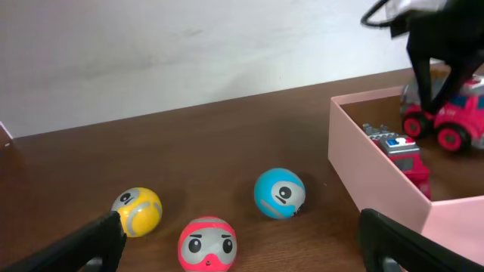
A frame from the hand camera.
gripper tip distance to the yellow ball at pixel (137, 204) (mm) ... 221
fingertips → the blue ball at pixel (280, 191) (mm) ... 175
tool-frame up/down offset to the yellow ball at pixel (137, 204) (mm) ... down: 119
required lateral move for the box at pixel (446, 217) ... right
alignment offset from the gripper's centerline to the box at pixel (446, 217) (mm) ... right: 146 / down: 56
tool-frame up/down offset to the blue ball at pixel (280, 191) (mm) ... down: 97
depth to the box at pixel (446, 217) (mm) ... 173
